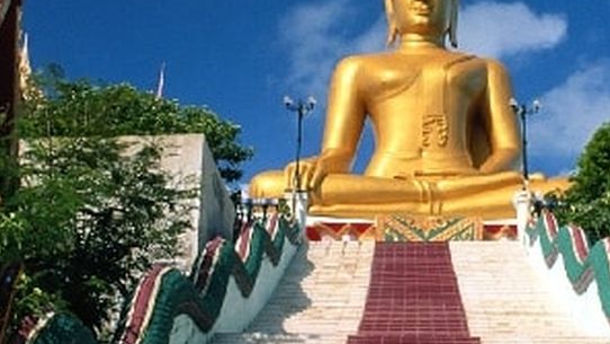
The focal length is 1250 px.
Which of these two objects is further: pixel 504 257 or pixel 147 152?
pixel 504 257

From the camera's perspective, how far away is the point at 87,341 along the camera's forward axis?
7.47 meters

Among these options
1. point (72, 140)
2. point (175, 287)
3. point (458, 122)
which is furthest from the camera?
point (458, 122)

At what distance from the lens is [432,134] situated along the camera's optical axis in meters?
24.1

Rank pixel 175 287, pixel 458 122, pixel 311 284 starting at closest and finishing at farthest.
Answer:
pixel 175 287 → pixel 311 284 → pixel 458 122

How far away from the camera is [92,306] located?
11.4 meters

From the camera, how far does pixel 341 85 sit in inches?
984

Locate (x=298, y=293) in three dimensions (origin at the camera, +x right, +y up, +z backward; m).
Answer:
(-0.07, -1.47, -15.18)

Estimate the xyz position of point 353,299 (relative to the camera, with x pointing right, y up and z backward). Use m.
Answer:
(0.58, -1.49, -14.60)

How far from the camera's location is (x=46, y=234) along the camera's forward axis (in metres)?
9.06

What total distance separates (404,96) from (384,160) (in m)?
1.38

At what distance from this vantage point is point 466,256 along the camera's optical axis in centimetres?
1754

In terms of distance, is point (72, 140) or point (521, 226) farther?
point (521, 226)

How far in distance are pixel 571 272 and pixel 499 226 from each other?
25.8 ft

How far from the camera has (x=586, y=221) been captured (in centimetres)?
1718

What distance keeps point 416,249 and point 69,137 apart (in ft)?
21.1

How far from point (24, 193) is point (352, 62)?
16.7 m

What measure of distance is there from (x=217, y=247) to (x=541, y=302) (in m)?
4.24

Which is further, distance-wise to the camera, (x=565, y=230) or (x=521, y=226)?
(x=521, y=226)

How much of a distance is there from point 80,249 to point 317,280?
15.6ft

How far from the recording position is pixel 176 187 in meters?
15.4

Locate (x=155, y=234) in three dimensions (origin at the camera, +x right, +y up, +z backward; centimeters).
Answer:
(-158, -66, -1353)

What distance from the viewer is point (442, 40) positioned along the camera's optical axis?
26610mm
